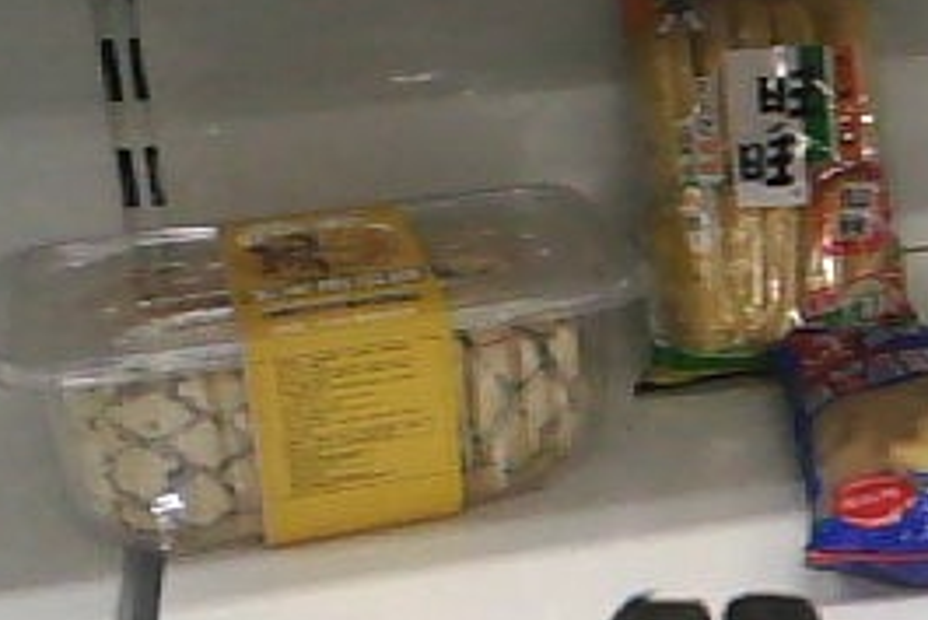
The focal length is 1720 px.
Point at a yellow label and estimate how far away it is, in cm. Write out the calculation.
Position in the image: (341, 302)
Edge pixels: (247, 385), (458, 353)
Size in pixels = sqrt((458 - 247)**2 + (385 - 353)**2) = 213 px
Physical size ~ 7.3 cm
Distance from the camera = focal length * physical size / size in pixels = 1720 * 7.3 / 213 = 58.9 cm
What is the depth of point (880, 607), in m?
0.579
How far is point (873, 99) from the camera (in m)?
0.769
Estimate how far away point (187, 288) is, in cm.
64.2
